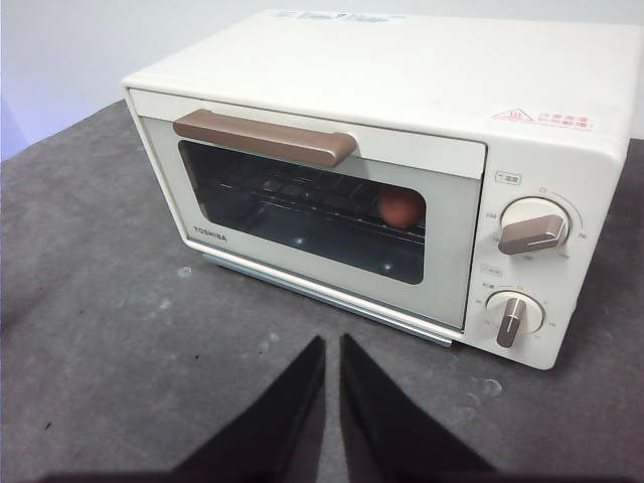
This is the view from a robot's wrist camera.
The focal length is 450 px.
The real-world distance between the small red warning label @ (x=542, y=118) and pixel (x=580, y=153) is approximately 3 cm.
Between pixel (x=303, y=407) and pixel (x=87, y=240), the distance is 55 cm.
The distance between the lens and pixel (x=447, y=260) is 31 cm.
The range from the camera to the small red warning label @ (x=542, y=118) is 25 cm.
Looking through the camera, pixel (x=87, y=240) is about 55 cm away.
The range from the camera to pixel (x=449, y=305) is 34 cm.
